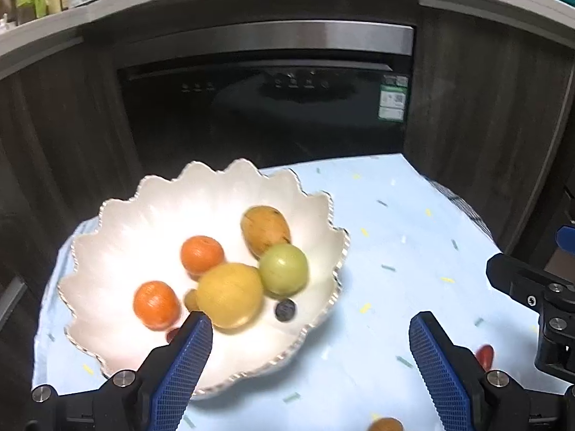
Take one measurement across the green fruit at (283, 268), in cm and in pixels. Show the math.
True span ≈ 5.0 cm
Opposite edges: (277, 244), (292, 296)
Span in pixels = √((292 − 277)² + (296 − 244)²) = 54 px
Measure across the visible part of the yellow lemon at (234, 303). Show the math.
True span ≈ 5.8 cm
Opposite edges: (216, 266), (246, 326)
Span in pixels = √((246 − 216)² + (326 − 266)²) = 67 px
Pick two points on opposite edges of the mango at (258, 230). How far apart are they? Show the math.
True span ≈ 4.9 cm
Opposite edges: (243, 238), (284, 218)
Span in pixels = √((284 − 243)² + (238 − 218)²) = 46 px
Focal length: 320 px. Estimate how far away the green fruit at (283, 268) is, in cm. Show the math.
Depth = focal length × true span ÷ span in pixels = 320 × 5.0 ÷ 54 = 29.6 cm
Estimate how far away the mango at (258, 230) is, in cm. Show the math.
Depth = focal length × true span ÷ span in pixels = 320 × 4.9 ÷ 46 = 34.1 cm
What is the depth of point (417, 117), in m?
0.51
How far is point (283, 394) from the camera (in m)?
0.23
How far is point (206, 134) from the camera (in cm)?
60.3
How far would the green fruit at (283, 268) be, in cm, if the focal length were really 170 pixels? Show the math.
Depth = focal length × true span ÷ span in pixels = 170 × 5.0 ÷ 54 = 15.7 cm
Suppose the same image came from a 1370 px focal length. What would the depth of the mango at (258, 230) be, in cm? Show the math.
Depth = focal length × true span ÷ span in pixels = 1370 × 4.9 ÷ 46 = 145.9 cm
